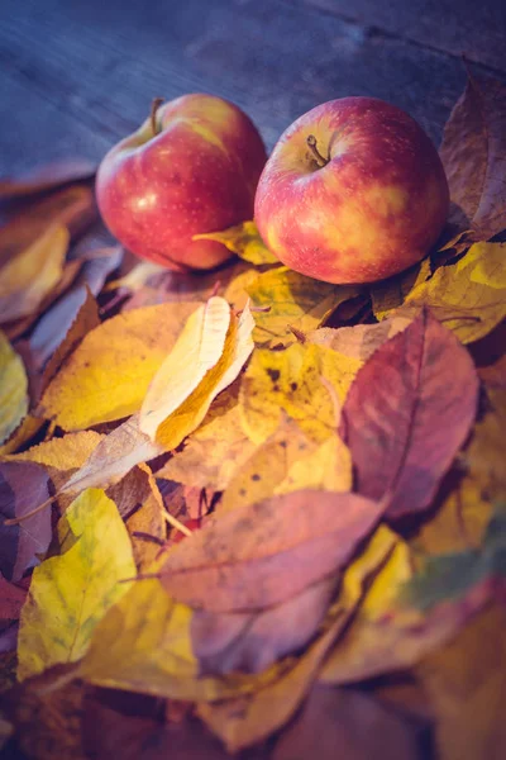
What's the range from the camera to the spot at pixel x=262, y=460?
24.6cm
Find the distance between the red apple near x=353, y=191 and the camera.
30.2cm
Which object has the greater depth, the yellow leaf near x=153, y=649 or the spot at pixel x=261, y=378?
The spot at pixel x=261, y=378
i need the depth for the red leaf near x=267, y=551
22.1cm
